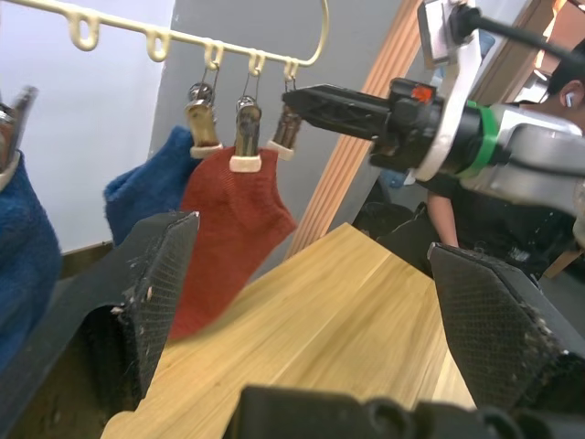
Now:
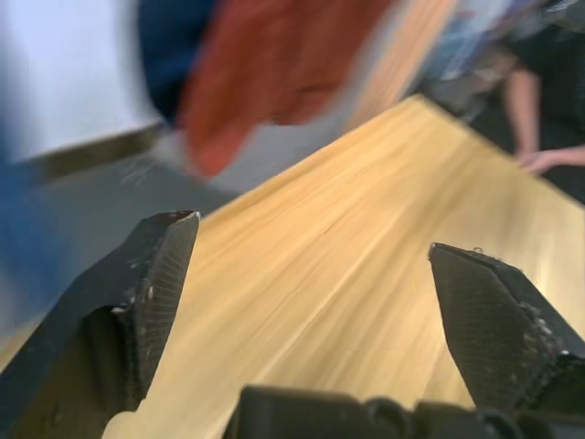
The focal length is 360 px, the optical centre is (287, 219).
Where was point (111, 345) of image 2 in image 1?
on the gripper
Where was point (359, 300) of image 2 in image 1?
hidden
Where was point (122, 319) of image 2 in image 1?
on the gripper
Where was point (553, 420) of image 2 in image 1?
on the gripper
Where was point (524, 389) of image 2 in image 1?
on the gripper
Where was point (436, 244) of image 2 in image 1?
on the gripper
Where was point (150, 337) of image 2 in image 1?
on the gripper
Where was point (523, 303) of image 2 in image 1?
on the gripper
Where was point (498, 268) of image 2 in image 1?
on the gripper
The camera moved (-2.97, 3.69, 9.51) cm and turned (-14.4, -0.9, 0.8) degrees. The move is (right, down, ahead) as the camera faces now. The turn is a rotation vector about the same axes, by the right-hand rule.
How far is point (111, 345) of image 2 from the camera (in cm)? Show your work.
Match in image 1: it moves with the camera, so can't triangulate
Depth by eye ≈ 6.2 cm
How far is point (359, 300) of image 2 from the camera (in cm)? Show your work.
Match in image 1: hidden, so can't triangulate
Depth by eye ≈ 27.1 cm
